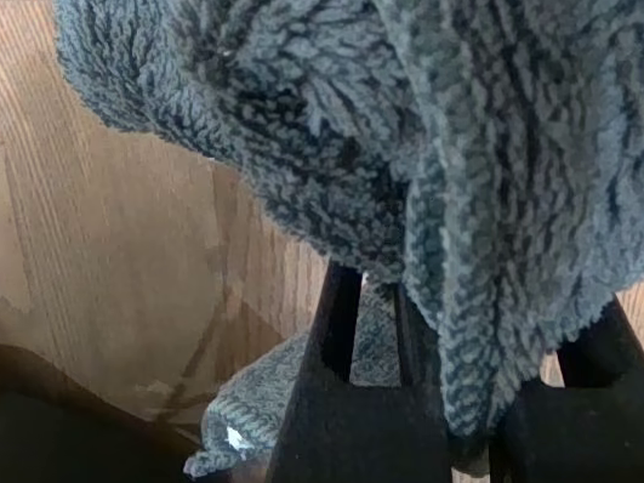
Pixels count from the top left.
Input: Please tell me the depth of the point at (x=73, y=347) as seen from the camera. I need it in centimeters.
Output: The depth is 55.3 cm.
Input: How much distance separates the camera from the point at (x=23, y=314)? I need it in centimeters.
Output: The depth is 54.2 cm.
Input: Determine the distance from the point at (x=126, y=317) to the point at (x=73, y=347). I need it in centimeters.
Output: About 4.6 cm.
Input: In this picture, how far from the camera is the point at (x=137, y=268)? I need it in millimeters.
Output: Roughly 520 mm from the viewpoint.
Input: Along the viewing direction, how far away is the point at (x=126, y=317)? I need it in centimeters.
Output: 53.9 cm from the camera.
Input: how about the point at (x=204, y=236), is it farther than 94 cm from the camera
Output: No
